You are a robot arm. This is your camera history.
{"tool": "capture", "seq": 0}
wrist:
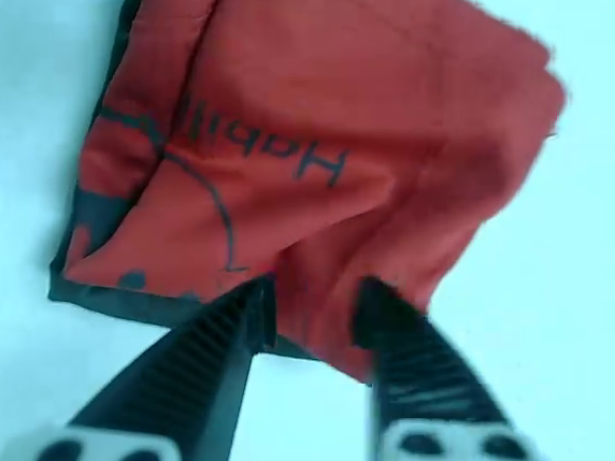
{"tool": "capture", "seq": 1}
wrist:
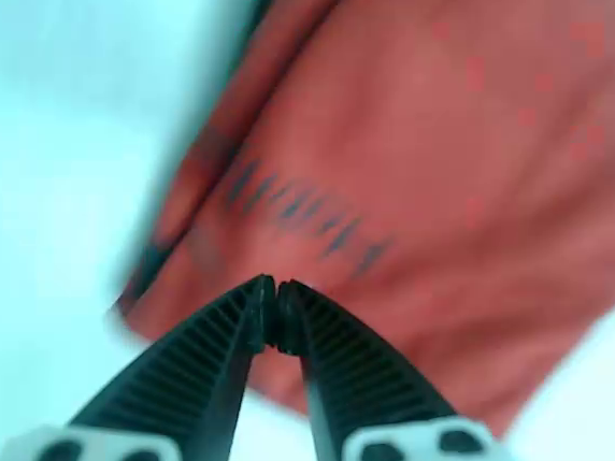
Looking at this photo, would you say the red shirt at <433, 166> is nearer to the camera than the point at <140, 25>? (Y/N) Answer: N
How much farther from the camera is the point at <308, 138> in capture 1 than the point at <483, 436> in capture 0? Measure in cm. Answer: 10.5 centimeters
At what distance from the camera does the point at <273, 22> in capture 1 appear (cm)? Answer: 17.1 centimeters
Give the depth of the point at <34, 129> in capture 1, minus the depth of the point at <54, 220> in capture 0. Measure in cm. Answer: -3.4 centimeters
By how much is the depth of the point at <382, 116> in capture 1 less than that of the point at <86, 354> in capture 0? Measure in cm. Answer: 3.8 centimeters
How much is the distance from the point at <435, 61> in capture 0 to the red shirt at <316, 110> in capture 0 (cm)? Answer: 6.1 centimeters
